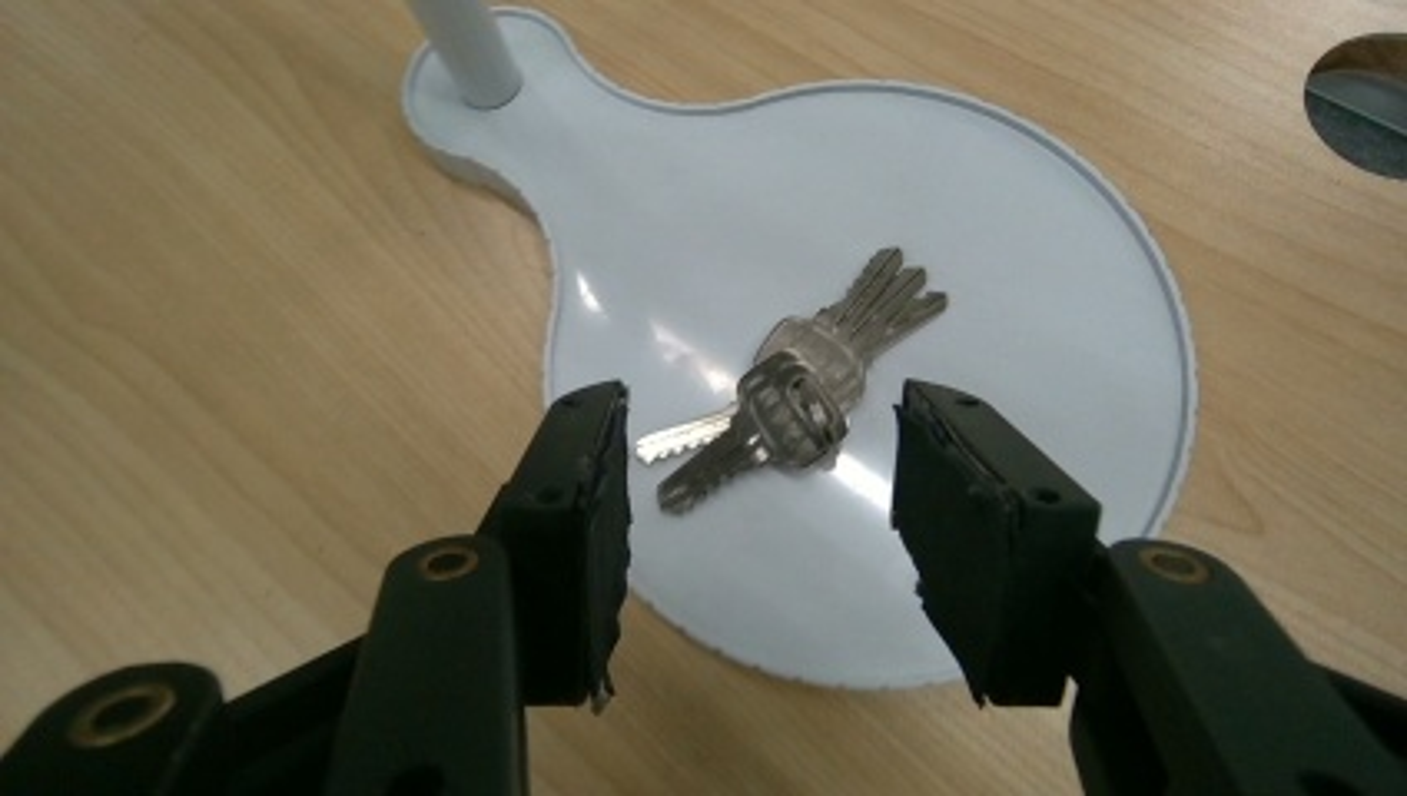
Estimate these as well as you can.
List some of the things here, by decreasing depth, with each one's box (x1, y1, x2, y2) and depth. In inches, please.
- white lamp base: [405, 10, 1198, 687], 8.2 in
- metal key bunch: [637, 249, 949, 514], 7.1 in

